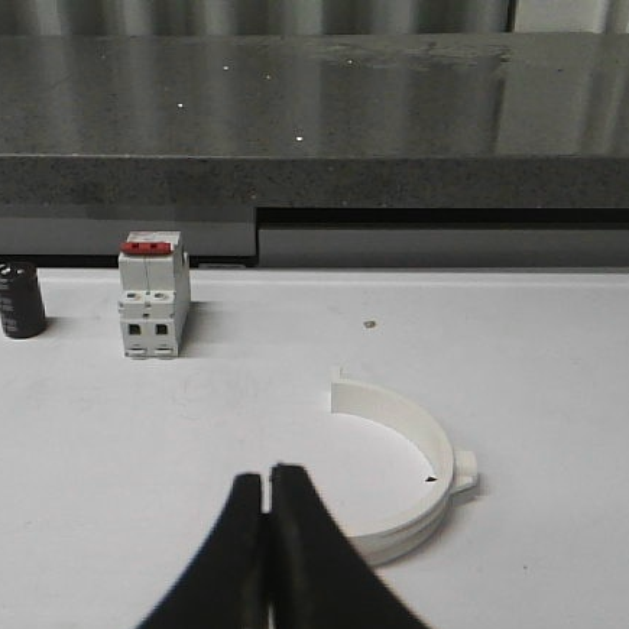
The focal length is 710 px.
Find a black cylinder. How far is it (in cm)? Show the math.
Position in the image: (16, 289)
Edge pixels: (10, 262), (28, 336)
Size in pixels = √((28 − 10)² + (336 − 262)²) = 76 px
Physical size ≈ 5.2 cm
Distance = focal length × physical size ÷ size in pixels = 710 × 5.2 ÷ 76 = 48.6 cm
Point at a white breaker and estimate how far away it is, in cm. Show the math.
Position in the image: (155, 302)
Edge pixels: (154, 232), (154, 356)
Size in pixels = 356 − 232 = 124 px
Physical size ≈ 8.2 cm
Distance = focal length × physical size ÷ size in pixels = 710 × 8.2 ÷ 124 = 47.0 cm
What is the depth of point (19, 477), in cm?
37.5
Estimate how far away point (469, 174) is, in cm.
52.2
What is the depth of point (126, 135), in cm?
57.8
